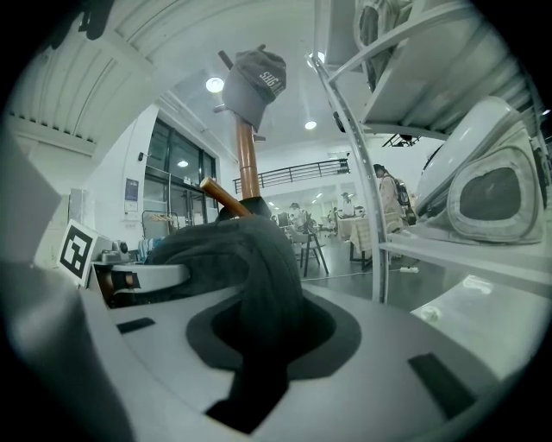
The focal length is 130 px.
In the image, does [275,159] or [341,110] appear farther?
[275,159]

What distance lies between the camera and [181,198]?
3.451 meters

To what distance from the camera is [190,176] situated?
3.853 meters

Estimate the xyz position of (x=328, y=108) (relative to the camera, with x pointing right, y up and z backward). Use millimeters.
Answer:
(1846, 3816, -3522)

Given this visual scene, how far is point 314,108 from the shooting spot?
3586 millimetres

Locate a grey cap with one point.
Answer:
(254,81)

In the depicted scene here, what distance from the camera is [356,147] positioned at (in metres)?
0.364

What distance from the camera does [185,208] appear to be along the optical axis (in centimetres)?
353.2

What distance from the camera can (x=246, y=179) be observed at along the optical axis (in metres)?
0.210

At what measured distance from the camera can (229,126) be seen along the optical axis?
3.983 m

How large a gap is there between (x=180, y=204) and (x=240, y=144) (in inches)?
165.68

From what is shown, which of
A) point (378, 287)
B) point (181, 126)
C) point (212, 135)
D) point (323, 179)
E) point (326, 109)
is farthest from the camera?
point (323, 179)

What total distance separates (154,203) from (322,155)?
625.0cm

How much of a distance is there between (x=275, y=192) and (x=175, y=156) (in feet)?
13.145

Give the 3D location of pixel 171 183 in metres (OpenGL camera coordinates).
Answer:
(-2.967, 1.001, -3.079)

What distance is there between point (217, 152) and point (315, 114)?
13.515 feet

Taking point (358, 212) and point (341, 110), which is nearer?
point (341, 110)

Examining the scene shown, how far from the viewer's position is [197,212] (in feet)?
13.166
